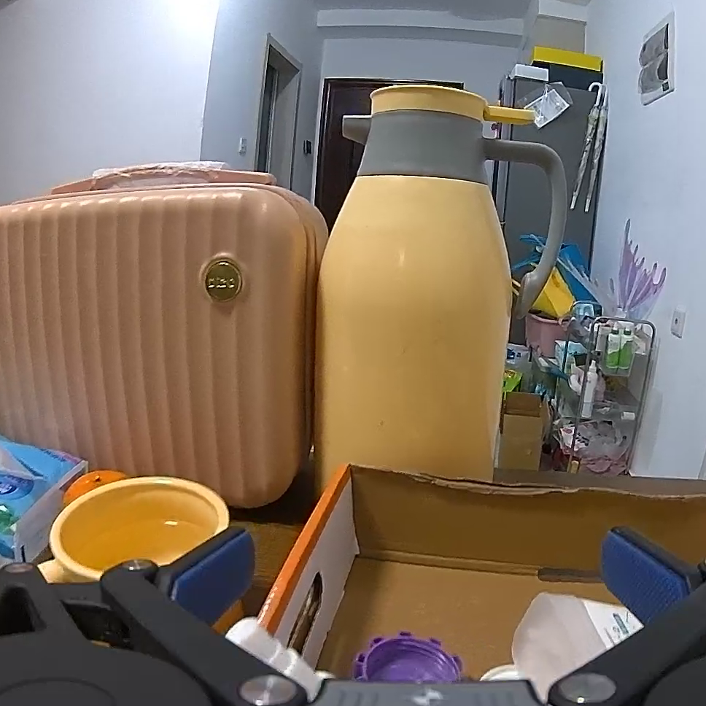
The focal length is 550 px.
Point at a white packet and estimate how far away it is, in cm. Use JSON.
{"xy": [578, 629], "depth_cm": 21.7}
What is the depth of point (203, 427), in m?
0.351
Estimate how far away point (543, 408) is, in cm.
215.6
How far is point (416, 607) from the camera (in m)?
0.309
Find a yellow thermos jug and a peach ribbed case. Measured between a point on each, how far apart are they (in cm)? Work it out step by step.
Yellow thermos jug: at (410, 321), depth ≈ 33.6 cm
Peach ribbed case: at (131, 335), depth ≈ 32.9 cm
Difference across the image ≈ 19.0 cm
Depth difference = 33.6 − 32.9 = 0.7 cm
Straight-line distance = √(difference across the image² + depth difference²) = √(19.0² + 0.7²) = 19.0 cm
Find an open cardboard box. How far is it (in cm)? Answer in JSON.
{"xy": [570, 496], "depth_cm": 32.9}
